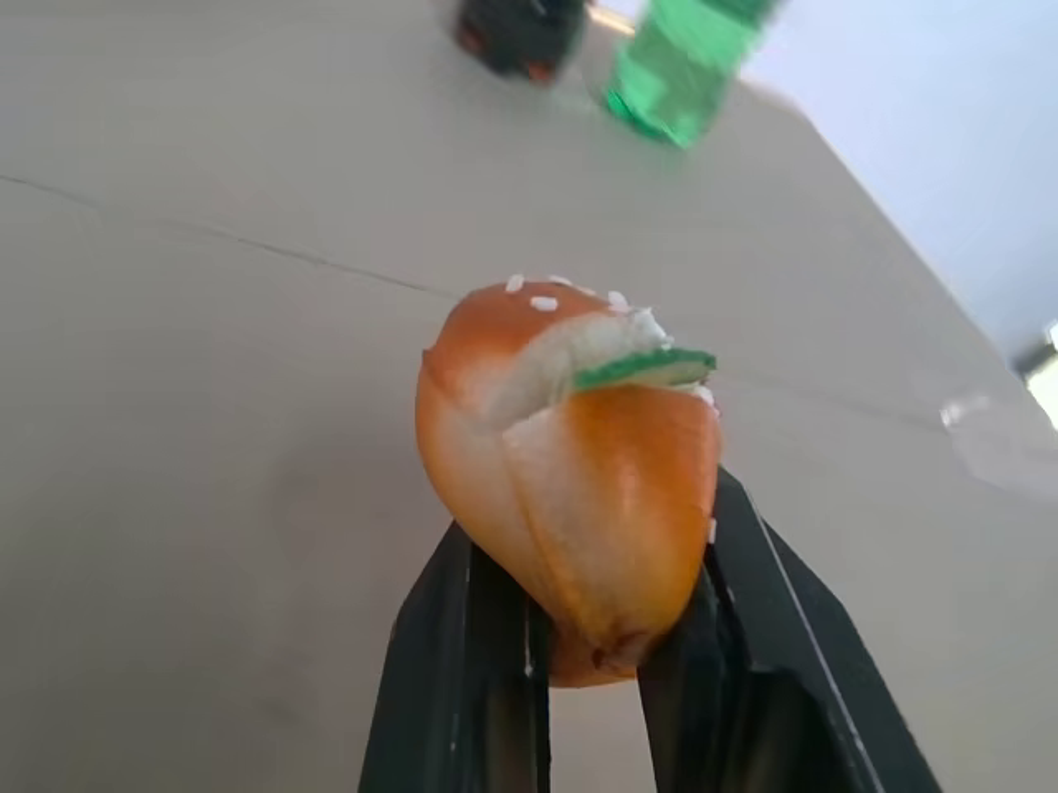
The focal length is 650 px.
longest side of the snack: 4.2 centimetres
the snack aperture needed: 2.9 centimetres
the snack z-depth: 6.0 centimetres
